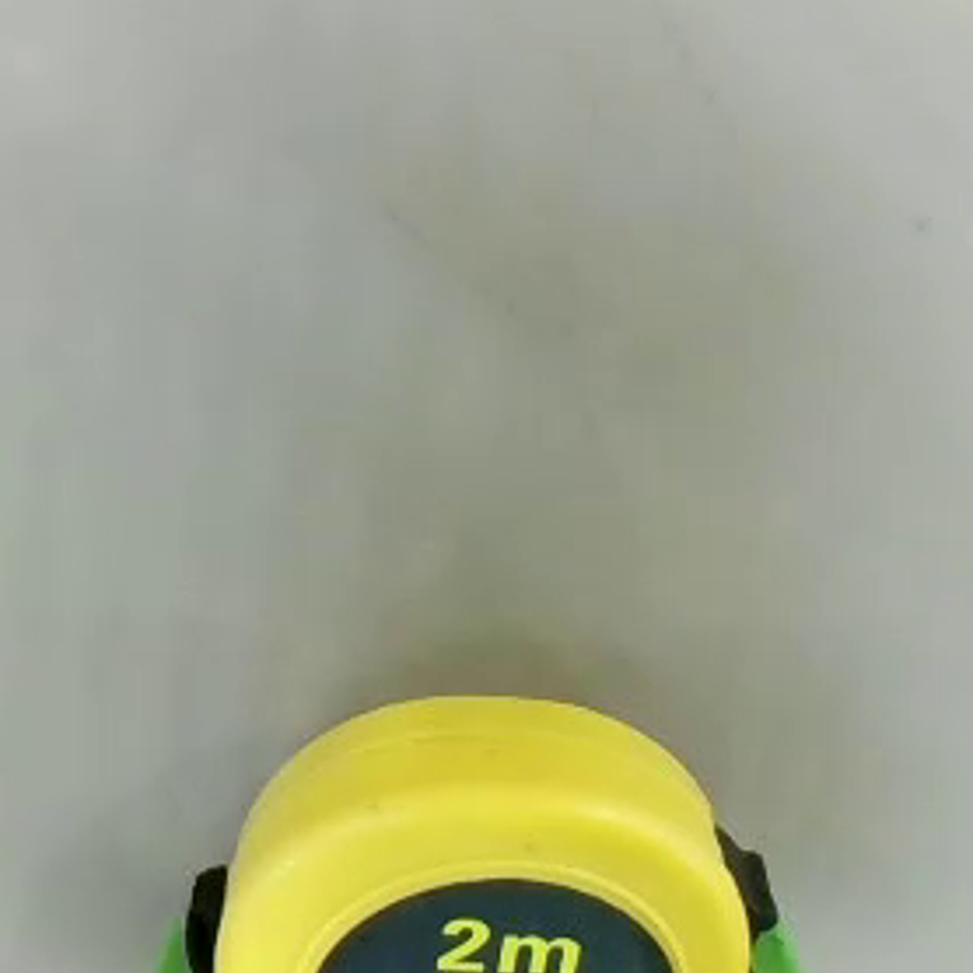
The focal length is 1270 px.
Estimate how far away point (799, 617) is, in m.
0.161
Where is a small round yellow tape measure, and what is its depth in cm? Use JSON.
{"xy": [481, 957], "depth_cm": 11.7}
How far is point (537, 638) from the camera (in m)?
0.162
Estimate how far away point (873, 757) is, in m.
0.169
